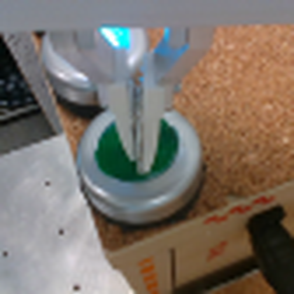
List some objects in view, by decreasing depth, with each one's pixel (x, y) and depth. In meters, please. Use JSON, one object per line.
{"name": "white perforated metal plate", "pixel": [50, 243], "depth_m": 0.658}
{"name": "black plastic handle", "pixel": [271, 243], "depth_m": 0.260}
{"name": "silver round push light", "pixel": [68, 82], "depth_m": 0.218}
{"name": "silver round push light", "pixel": [145, 201], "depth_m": 0.182}

